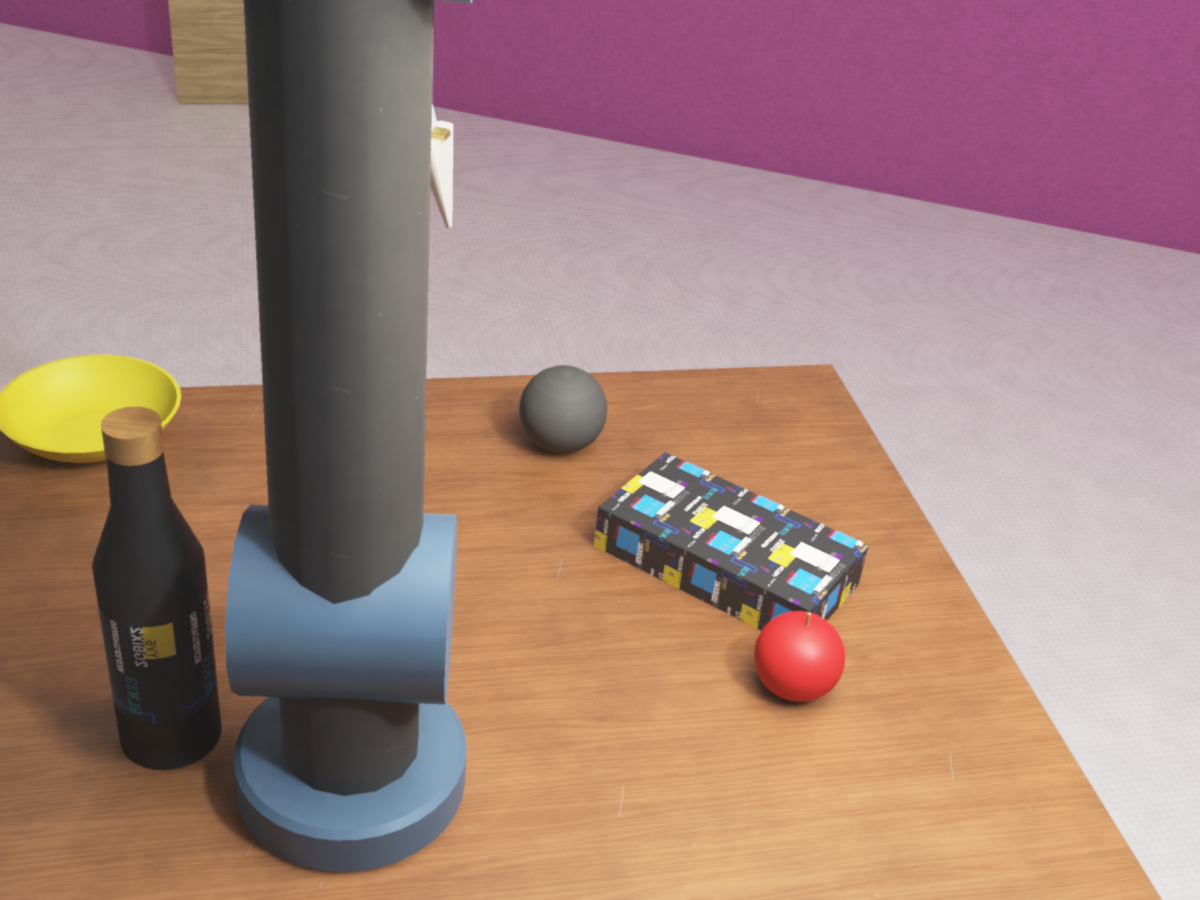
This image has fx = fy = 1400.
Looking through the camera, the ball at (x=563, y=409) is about 1091 mm away.
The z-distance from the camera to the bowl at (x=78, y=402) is 1128 mm.
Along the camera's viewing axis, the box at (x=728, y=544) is 998 mm out.
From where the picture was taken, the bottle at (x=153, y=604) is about 764 mm away.
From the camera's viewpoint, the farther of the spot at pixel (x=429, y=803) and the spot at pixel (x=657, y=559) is the spot at pixel (x=657, y=559).
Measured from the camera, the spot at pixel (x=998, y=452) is 2480 mm away.
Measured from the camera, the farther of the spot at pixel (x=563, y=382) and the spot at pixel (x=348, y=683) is the spot at pixel (x=563, y=382).
